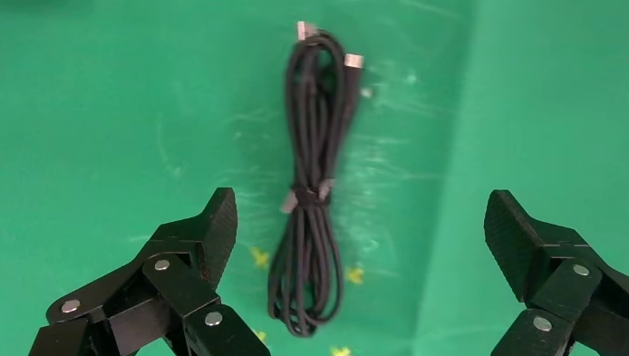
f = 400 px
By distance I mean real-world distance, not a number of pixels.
- Q: distance between pixel (69, 285) and pixel (390, 49)?
- 27.3 cm or so.
- What distance is there between pixel (63, 141) and pixel (346, 23)?
- Best guess: 20.0 cm.
- How far are pixel (313, 204) and pixel (15, 341) from each other?
- I get 25.5 cm.
- Work out how far pixel (15, 341) is from the camera's viewpoint.
- About 30.7 cm.
